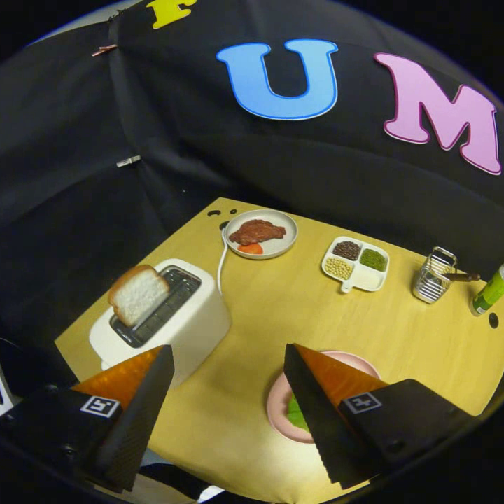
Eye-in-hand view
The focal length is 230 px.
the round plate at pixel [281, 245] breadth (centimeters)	20.7
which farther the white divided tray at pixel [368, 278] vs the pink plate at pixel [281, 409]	white divided tray
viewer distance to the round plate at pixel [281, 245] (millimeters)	596
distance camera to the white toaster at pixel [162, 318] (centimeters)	29.0
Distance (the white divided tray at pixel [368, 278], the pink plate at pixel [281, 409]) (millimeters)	366
